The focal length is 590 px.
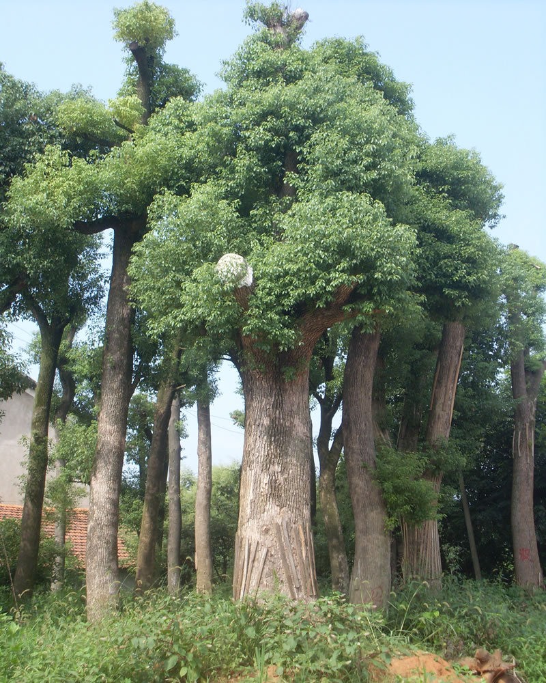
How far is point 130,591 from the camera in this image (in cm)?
1053

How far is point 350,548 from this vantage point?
17938 mm

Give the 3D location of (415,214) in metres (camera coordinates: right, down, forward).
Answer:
(2.91, -2.59, 11.95)

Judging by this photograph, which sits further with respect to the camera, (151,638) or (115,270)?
(115,270)

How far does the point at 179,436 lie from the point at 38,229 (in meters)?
9.60

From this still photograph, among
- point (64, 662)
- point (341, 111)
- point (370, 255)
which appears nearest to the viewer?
point (64, 662)

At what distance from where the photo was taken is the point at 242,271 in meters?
8.05

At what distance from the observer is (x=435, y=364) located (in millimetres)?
15281

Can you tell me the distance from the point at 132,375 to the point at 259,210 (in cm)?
423

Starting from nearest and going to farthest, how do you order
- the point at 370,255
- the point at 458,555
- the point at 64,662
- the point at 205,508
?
the point at 64,662 < the point at 370,255 < the point at 205,508 < the point at 458,555

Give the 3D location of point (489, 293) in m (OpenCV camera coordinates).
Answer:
(4.37, -0.97, 11.87)

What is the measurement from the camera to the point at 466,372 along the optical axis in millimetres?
17094

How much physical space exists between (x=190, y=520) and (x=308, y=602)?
20.2 m

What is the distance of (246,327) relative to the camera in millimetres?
8125

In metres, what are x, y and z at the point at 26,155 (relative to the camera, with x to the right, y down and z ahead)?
(-5.12, -3.87, 12.23)

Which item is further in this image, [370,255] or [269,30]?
[269,30]

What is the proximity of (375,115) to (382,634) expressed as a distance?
317 inches

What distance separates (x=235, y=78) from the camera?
441 inches

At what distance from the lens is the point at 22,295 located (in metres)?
13.2

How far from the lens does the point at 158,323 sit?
356 inches

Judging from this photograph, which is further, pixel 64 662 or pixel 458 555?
pixel 458 555

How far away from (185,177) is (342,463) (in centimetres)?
1197

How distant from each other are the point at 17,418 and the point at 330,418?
1471 cm
